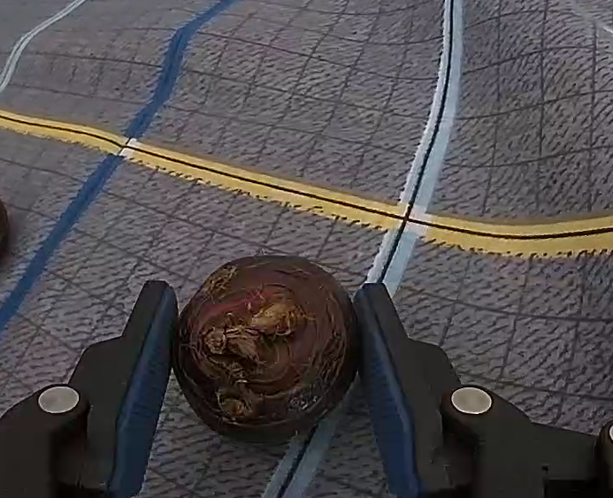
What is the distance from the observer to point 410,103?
6.64 inches

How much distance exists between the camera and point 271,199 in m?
0.162

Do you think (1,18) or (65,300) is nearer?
(65,300)

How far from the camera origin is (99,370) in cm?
8.8

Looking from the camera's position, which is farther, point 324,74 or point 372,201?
point 324,74

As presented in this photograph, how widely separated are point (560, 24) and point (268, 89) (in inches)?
4.01

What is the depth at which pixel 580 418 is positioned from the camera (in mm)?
107

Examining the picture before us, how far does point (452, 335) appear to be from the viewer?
5.09 inches

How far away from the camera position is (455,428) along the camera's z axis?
0.079m

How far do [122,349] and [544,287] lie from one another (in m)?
0.096

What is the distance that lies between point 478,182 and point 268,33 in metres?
0.107

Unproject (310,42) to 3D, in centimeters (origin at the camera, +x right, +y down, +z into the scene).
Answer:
(0.2, -7.7, 19.4)

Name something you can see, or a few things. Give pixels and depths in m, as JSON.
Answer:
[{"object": "table", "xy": [525, 103], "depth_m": 0.144}, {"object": "dark brown round fruit", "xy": [264, 347], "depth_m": 0.106}]

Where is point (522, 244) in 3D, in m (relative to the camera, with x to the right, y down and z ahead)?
(0.056, 0.000, 0.133)

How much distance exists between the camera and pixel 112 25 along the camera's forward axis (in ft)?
0.757

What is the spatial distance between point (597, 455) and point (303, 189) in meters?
0.112

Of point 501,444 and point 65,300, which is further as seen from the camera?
point 65,300

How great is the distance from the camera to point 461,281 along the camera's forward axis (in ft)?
0.444
